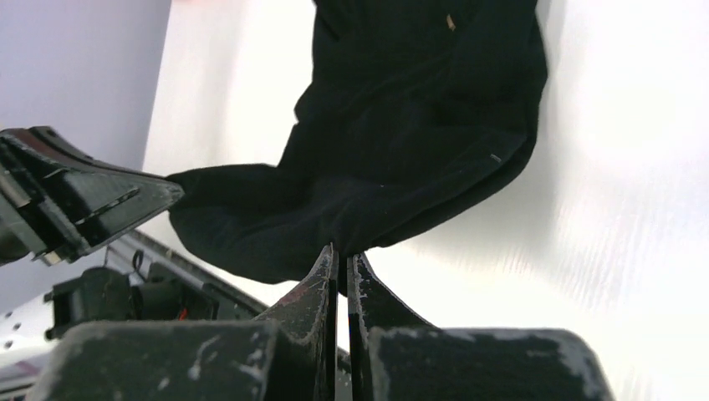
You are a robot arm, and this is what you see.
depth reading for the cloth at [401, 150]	301 millimetres
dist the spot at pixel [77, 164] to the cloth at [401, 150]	250 millimetres
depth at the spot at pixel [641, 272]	223 millimetres
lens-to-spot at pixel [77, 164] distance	268 millimetres
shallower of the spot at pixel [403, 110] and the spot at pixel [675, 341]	The spot at pixel [675, 341]
